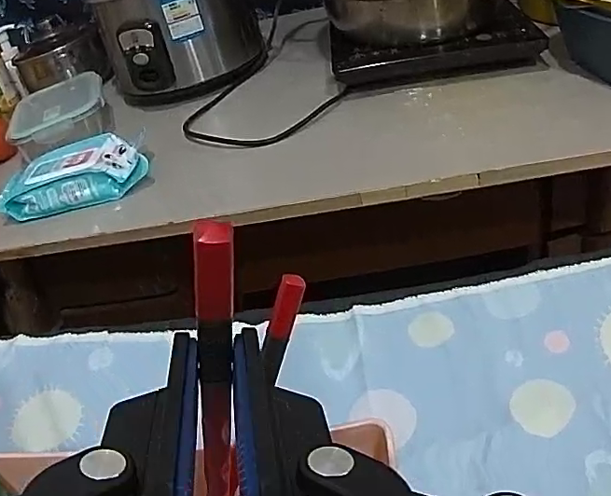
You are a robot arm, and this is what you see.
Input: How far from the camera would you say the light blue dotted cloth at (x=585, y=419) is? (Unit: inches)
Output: 13.0 inches
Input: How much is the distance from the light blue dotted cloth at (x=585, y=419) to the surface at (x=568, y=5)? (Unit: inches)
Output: 18.5 inches
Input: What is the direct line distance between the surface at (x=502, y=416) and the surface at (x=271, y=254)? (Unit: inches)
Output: 16.0 inches
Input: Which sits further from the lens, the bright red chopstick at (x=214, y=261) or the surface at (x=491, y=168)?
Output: the surface at (x=491, y=168)
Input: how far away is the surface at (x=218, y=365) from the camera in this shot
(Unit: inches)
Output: 4.6 inches
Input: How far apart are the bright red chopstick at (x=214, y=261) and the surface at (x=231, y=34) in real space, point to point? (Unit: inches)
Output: 30.1 inches
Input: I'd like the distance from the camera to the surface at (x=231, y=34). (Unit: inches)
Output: 31.4 inches
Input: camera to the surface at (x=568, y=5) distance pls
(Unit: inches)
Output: 22.7 inches
